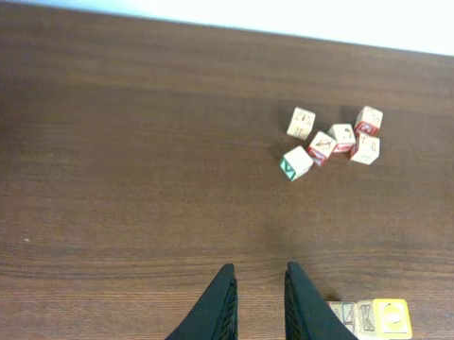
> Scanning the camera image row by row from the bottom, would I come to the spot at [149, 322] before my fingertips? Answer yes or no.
Yes.
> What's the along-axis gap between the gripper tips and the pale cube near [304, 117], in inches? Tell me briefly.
Still 13.9 inches.
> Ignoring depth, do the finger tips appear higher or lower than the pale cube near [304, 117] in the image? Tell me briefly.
The finger tips are lower in the image.
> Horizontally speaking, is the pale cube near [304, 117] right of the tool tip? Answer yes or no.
yes
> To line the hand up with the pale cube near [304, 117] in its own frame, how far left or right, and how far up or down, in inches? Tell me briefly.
You'd move 2.2 inches right and 2.0 inches down.
